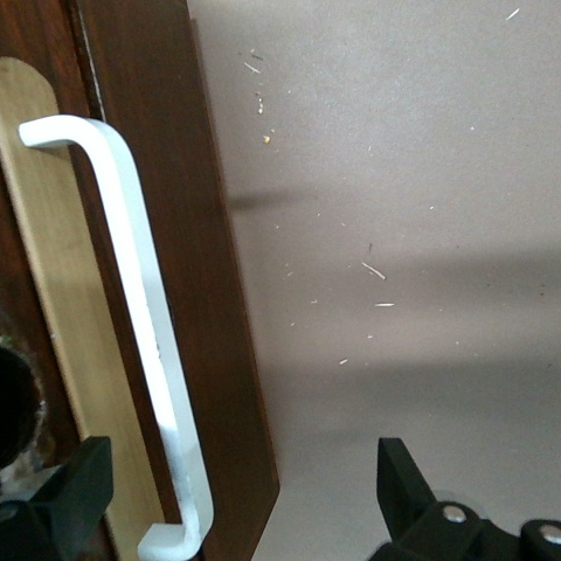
(1) In camera terms, does the TCP go up or down to point at the white handle at (167,542)?
Solution: Move down in the image.
(2) The white handle at (167,542) sideways from the fingers: how far?
Solution: About 1.1 in to the left, I think.
